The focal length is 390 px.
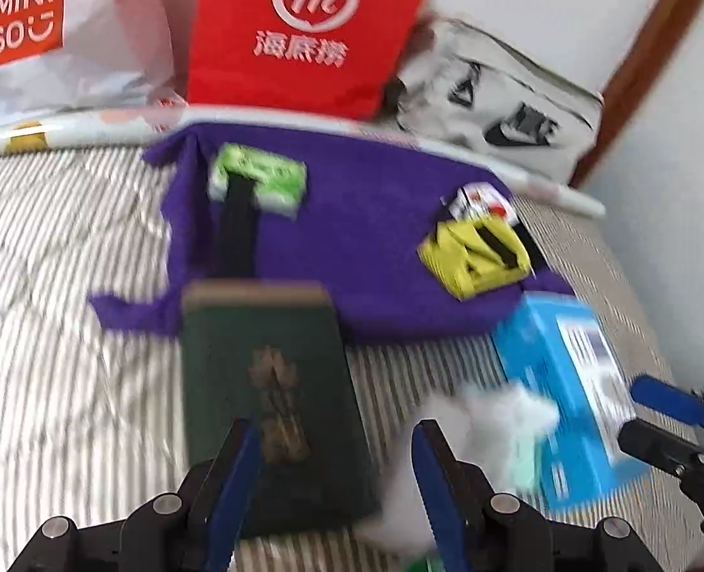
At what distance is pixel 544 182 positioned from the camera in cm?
49.9

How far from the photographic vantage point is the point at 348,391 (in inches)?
6.85

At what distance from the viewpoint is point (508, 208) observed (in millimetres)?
397

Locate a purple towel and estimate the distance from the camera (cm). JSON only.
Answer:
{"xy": [362, 244], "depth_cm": 32.4}

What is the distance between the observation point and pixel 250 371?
16.2 centimetres

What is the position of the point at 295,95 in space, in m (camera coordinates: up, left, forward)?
(0.218, 0.061, 0.405)

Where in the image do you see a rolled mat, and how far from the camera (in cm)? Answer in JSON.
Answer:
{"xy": [86, 132], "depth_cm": 28.5}

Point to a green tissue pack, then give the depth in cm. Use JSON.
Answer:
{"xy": [258, 180], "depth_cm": 30.0}

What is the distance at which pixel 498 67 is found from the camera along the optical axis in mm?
417

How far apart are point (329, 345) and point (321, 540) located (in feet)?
0.355

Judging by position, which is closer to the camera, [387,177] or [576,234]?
[387,177]

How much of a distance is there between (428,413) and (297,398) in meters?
0.075

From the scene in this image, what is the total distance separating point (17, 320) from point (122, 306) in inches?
3.58

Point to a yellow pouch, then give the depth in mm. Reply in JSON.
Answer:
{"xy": [473, 253], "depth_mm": 347}

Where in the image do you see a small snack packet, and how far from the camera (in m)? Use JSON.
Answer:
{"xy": [480, 199], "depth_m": 0.407}

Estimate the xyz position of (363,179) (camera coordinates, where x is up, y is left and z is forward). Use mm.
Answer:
(105, -12, 379)

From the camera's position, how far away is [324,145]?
36.1 cm

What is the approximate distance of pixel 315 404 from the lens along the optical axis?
16.3cm

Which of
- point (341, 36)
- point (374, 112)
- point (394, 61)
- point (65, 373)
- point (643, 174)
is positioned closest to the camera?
point (65, 373)

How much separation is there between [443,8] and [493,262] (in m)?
0.395

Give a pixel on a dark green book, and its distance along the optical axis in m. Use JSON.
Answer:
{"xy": [271, 391], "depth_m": 0.159}

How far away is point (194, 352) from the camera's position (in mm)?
161

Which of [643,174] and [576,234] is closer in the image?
[576,234]
